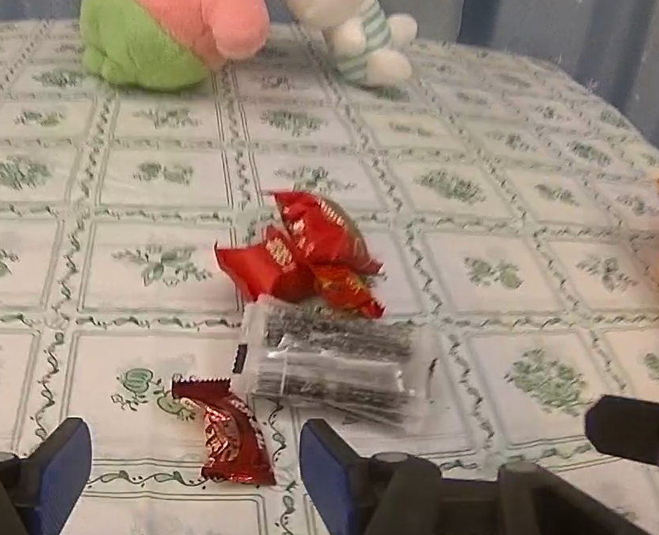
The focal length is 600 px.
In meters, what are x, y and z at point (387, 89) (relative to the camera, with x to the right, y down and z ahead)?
(0.062, -0.176, 0.578)

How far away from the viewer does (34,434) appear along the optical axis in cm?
22.4

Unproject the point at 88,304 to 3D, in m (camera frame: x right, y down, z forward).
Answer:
(-0.123, 0.019, 0.288)

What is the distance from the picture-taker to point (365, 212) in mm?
396

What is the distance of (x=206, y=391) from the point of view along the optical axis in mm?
248

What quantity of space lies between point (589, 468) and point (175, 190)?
0.297 m

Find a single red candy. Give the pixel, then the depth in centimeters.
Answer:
[230, 441], 23.0 centimeters

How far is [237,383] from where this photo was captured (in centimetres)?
25.3

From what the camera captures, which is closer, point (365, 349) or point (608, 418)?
point (608, 418)

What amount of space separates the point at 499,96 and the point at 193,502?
1.828ft

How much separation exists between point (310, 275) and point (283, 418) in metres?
0.082

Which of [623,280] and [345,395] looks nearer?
[345,395]

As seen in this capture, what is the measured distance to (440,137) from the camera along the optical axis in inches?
19.88

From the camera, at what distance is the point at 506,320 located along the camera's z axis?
34.4 cm

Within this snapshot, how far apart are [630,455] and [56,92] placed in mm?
493

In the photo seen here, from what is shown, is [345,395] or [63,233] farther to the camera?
[63,233]

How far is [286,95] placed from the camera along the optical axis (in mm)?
527

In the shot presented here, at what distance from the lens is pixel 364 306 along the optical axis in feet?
1.039

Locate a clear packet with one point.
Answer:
[334,367]
